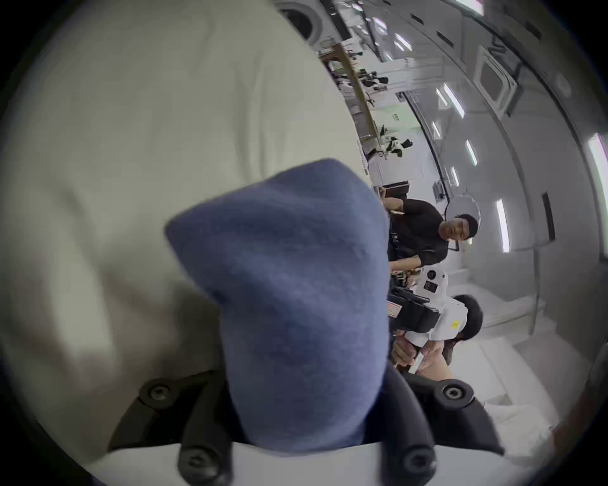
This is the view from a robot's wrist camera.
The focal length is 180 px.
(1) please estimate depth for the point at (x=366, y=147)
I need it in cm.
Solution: Around 391.7cm.
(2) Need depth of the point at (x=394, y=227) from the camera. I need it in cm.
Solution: Close to 120.3cm.
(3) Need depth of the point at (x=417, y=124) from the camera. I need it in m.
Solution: Roughly 3.588m from the viewpoint.
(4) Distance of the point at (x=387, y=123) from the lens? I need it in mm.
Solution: About 3976mm from the camera.
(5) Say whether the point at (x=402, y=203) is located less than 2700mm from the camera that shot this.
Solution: yes
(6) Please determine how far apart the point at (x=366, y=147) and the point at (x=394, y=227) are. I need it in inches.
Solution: 143.7in or so.
